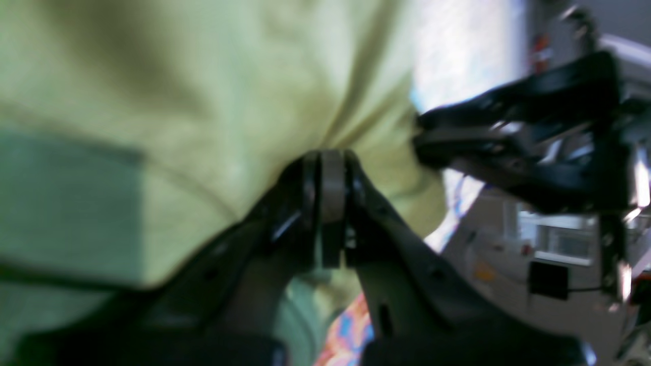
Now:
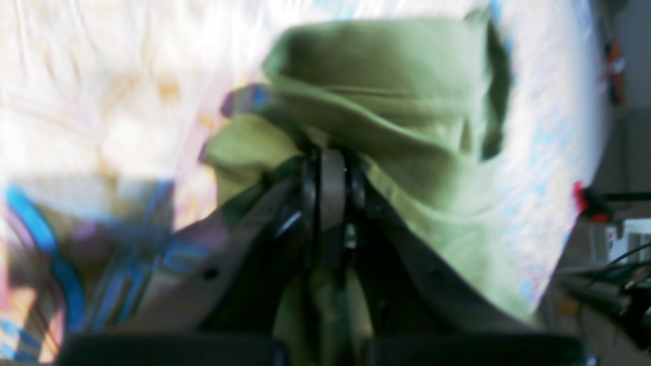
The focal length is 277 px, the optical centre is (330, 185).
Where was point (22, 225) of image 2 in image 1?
out of view
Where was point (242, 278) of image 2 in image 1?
on the gripper
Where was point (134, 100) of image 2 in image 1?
out of view
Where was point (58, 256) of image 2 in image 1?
out of view
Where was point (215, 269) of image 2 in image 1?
on the gripper
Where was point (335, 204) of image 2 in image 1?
moved
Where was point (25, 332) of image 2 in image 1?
out of view
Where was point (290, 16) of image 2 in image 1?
out of view
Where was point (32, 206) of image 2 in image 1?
out of view
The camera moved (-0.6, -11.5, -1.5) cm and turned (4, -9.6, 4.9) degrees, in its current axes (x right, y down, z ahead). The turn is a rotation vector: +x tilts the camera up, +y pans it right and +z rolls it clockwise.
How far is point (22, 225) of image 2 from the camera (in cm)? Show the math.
In image 1: out of view, so can't triangulate
Depth by eye ≈ 8.2 cm
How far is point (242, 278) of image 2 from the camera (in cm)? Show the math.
In image 1: it moves with the camera, so can't triangulate
Depth by eye ≈ 6.5 cm
